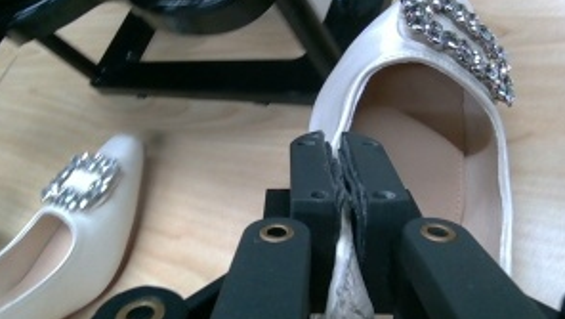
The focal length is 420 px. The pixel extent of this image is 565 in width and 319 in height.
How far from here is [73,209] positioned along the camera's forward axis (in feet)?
0.852

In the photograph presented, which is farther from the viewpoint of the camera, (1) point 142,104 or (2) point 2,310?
(1) point 142,104

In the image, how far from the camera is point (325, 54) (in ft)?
0.721

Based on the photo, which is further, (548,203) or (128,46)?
(128,46)

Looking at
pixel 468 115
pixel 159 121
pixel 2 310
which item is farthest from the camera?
pixel 159 121

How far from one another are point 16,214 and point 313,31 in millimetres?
318

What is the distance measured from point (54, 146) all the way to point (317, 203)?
1.256 feet

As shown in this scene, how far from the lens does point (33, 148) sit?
408mm

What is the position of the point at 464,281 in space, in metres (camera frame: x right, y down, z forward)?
(0.026, 0.018, 0.059)

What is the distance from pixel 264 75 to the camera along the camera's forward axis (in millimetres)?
281

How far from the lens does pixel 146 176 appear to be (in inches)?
12.22

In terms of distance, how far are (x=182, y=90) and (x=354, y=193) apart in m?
0.257

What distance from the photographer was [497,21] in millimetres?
225

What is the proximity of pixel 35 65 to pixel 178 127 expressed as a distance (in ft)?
0.940

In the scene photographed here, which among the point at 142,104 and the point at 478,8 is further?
the point at 142,104

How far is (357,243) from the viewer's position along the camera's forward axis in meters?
0.084

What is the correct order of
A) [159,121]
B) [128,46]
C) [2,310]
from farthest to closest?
1. [128,46]
2. [159,121]
3. [2,310]

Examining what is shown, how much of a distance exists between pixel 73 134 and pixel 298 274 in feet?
1.237

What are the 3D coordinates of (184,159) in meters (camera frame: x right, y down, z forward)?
(-0.070, 0.000, 0.298)

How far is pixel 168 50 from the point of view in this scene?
37.0 centimetres

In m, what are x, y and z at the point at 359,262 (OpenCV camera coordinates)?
(0.015, 0.021, 0.083)

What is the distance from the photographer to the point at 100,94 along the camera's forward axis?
0.394 metres

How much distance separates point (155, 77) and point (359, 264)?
29.8 centimetres
